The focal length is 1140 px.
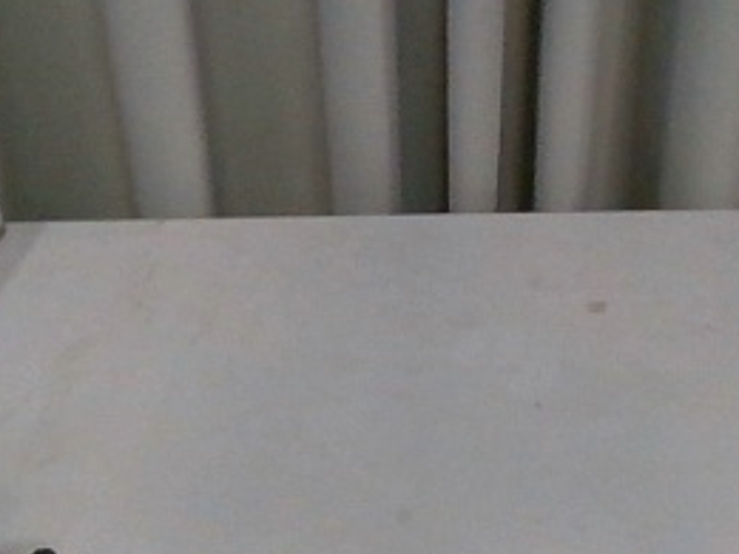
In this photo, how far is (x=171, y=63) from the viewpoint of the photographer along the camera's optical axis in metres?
0.589

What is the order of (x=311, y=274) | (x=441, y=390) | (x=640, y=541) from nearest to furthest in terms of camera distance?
(x=640, y=541), (x=441, y=390), (x=311, y=274)

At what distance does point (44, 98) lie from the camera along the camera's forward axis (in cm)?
63.0

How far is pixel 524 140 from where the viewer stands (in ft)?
1.996

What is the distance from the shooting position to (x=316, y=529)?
0.375 metres

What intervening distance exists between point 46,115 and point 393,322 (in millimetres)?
258

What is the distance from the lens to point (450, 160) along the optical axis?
61.0 centimetres

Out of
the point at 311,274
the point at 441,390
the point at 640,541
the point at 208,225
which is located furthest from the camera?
the point at 208,225

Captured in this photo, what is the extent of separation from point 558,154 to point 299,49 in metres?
0.149

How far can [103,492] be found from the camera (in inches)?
15.58

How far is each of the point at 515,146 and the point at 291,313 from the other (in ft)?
0.582

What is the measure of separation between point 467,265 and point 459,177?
82 mm

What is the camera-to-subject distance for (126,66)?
59.6 cm

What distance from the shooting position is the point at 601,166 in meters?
0.605

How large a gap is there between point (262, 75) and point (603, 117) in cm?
18.5

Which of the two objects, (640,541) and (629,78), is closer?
(640,541)

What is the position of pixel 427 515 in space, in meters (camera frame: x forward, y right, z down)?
(0.381, 0.020, 0.081)

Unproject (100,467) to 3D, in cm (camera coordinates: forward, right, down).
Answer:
(40.9, -9.6, 6.9)

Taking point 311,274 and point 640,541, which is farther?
point 311,274

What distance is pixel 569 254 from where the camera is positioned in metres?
0.548

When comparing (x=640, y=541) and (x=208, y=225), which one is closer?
(x=640, y=541)

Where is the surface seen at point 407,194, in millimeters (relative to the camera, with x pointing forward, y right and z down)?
(638, 22, -46)

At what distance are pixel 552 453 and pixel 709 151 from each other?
24.2cm
